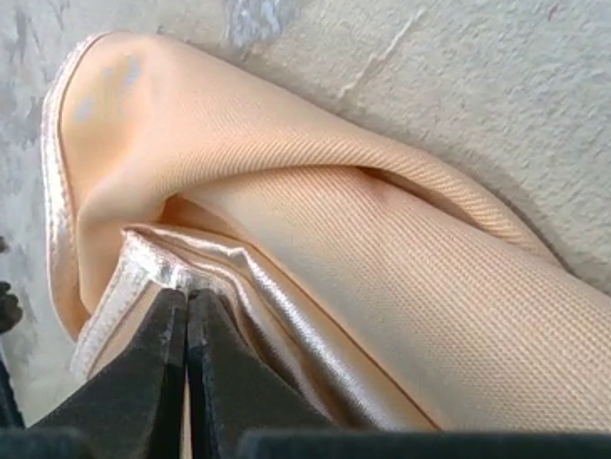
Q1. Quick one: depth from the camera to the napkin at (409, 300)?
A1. It's roughly 105 millimetres from the lens.

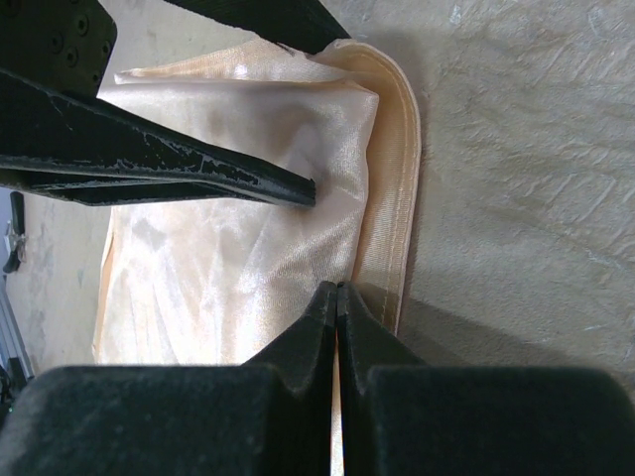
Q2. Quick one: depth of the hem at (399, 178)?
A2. It's roughly 136 millimetres from the lens.

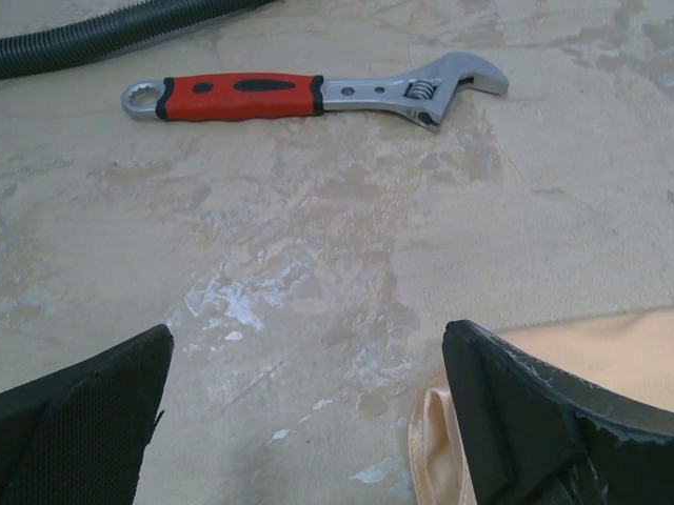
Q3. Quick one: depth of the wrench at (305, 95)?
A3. It's roughly 293 millimetres from the lens.

